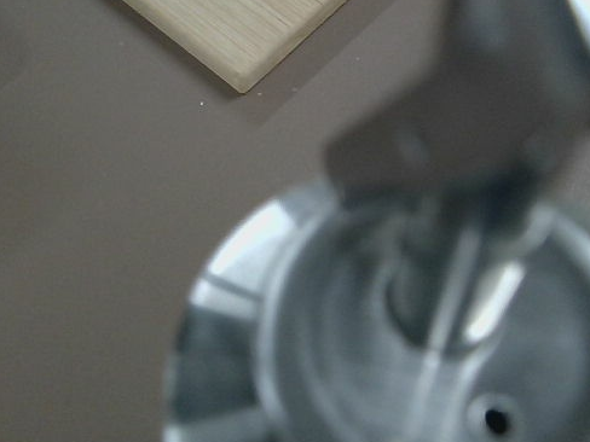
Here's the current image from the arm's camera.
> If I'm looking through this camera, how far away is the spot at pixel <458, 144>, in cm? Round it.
20 cm
